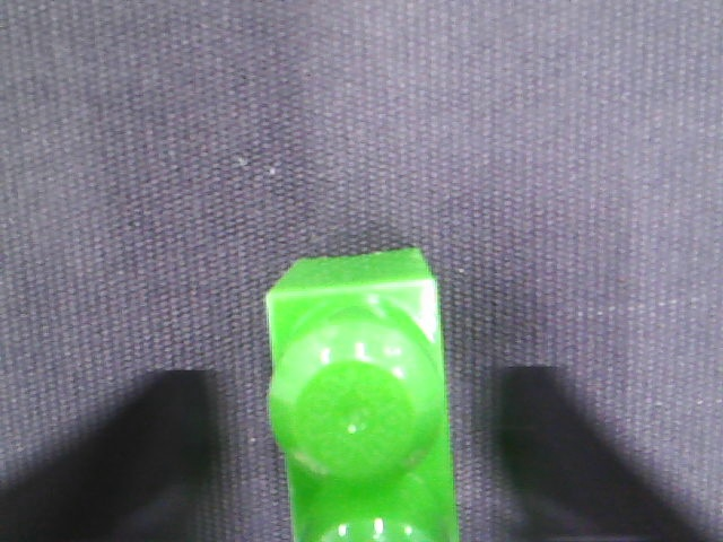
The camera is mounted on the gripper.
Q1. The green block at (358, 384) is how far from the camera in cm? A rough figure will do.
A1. About 8 cm

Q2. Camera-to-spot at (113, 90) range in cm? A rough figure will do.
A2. About 12 cm

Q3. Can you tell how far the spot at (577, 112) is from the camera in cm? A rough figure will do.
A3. About 12 cm

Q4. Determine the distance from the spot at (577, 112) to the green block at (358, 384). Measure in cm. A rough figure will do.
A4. About 8 cm

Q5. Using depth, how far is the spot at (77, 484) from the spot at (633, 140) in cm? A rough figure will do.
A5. About 12 cm

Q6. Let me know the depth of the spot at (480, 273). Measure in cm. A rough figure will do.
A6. About 12 cm

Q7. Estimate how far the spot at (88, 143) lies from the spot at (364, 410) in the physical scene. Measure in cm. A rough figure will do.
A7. About 9 cm

